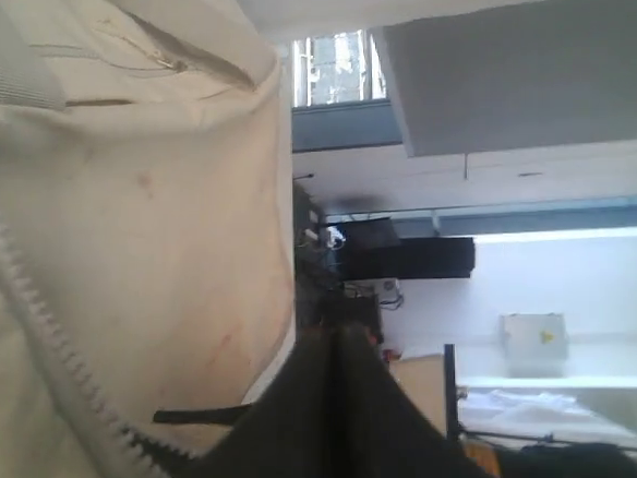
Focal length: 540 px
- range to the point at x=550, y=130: 1.96 m
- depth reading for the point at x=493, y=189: 3.11 m
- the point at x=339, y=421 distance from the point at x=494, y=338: 4.08 m
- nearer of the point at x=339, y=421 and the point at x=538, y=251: The point at x=339, y=421
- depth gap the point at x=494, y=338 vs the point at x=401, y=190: 0.80 m
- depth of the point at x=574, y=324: 3.77 m
